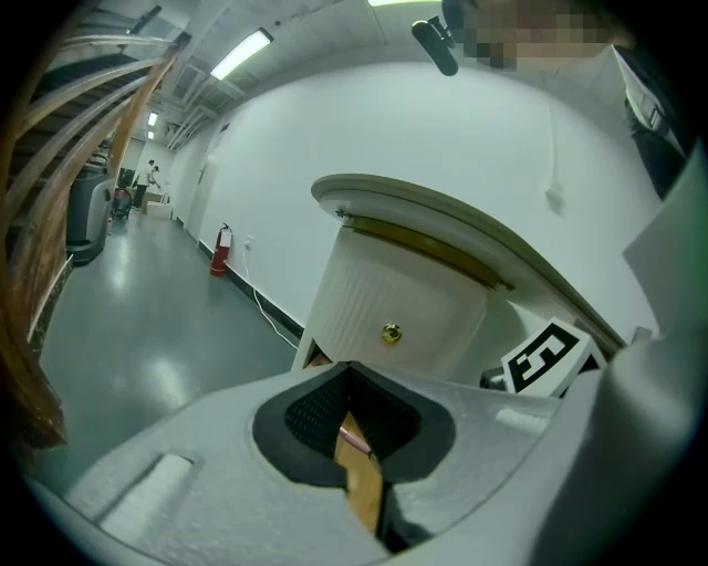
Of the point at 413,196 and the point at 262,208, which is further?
the point at 262,208

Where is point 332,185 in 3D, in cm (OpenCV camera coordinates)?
(-2.7, -13.0, 20.4)

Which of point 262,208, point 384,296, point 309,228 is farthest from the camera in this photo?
point 262,208

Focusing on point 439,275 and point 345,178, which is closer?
point 345,178

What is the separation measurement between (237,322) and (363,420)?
1153mm

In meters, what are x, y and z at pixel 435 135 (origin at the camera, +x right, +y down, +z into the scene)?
(0.427, -0.757, 0.642)

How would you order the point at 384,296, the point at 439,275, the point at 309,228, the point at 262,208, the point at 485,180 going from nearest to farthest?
the point at 439,275, the point at 384,296, the point at 485,180, the point at 309,228, the point at 262,208

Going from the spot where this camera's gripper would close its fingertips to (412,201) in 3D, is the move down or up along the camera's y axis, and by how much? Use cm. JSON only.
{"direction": "up", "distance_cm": 13.2}

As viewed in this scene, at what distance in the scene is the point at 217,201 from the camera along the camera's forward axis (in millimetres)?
1503

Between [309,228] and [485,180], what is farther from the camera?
[309,228]

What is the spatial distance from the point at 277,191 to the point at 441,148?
42.94 inches

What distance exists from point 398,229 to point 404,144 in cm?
85.7

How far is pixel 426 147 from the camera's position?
0.669 meters

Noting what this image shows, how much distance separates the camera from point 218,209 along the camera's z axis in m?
1.482

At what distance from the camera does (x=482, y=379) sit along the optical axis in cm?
10.7

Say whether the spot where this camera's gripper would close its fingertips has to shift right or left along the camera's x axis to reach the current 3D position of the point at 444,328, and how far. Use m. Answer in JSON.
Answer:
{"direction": "right", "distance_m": 0.116}

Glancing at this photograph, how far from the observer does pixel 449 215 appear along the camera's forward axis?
5.40 inches

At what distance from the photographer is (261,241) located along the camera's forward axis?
115.5 cm

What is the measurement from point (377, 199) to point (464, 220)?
0.300 ft

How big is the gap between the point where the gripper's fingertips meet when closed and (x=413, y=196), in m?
0.147

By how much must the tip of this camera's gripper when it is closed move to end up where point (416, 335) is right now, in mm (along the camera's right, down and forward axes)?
(79, 20, 103)

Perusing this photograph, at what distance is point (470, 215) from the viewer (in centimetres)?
12.6

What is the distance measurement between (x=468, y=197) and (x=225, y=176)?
7.569 ft

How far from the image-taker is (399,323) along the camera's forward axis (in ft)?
0.718

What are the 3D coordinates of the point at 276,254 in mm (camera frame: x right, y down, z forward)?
(-531, -189, 1093)

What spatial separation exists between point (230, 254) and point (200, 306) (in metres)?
0.627

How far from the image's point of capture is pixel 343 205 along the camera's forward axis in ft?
0.751
